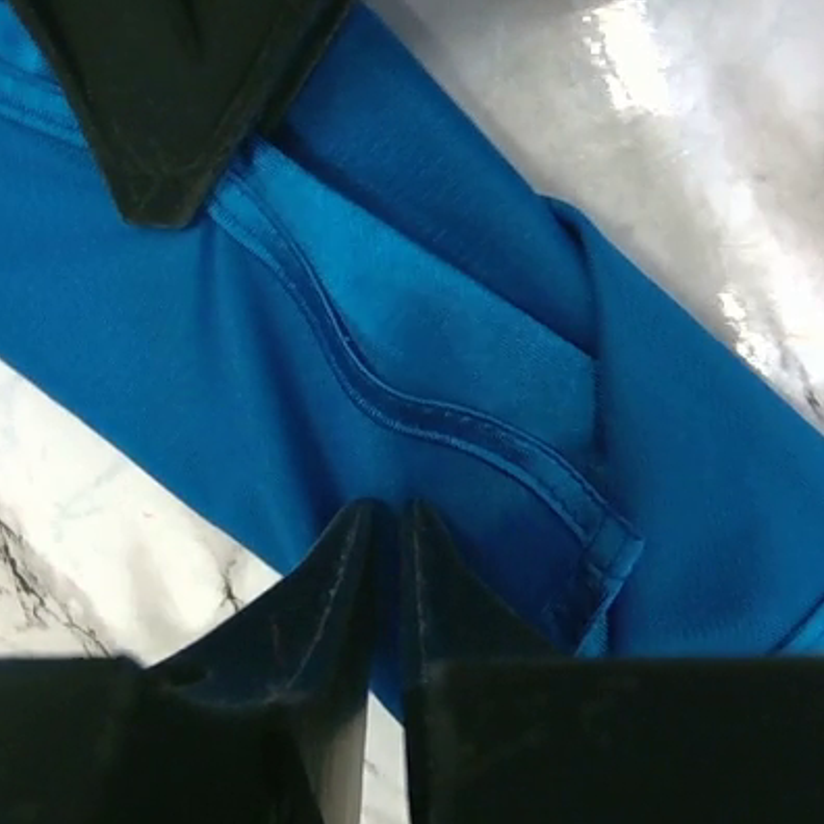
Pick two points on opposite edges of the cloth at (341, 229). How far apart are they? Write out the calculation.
Real size ≈ 8.7 cm
Endpoints: (158, 479), (442, 93)
Size in the image = √((442 - 158)² + (479 - 93)²) = 479 px
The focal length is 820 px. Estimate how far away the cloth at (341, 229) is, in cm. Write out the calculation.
Distance from the camera = focal length · real size / size in the image = 820 · 8.7 / 479 = 14.9 cm
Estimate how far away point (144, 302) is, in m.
0.147
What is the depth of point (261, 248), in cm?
13.9
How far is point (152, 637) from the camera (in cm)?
18.0
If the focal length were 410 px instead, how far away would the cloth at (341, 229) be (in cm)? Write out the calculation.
Distance from the camera = focal length · real size / size in the image = 410 · 8.7 / 479 = 7.4 cm
